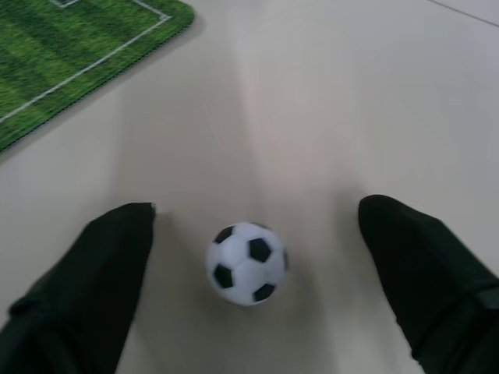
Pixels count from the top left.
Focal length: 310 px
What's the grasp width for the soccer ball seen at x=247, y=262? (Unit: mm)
~21 millimeters
